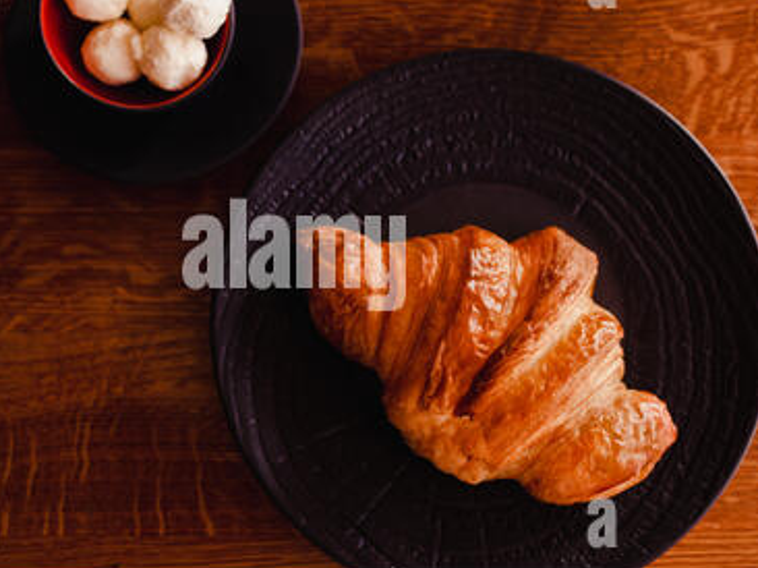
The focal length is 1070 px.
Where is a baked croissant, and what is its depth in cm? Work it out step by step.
Position in the image: (493, 359)
Edges: (299, 235), (655, 463)
Size in pixels = √((655 − 299)² + (463 − 235)²) = 423 px
Actual size ≈ 15.5 cm
Depth = focal length × actual size / size in pixels = 1070 × 15.5 / 423 = 39.2 cm
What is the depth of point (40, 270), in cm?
44.5
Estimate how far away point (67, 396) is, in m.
0.442
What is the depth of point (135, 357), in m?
0.442
